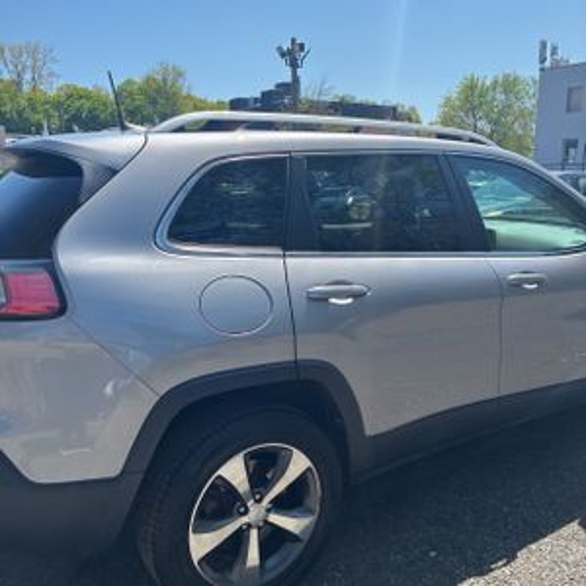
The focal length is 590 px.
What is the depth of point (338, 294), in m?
1.86
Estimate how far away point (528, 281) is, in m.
2.37
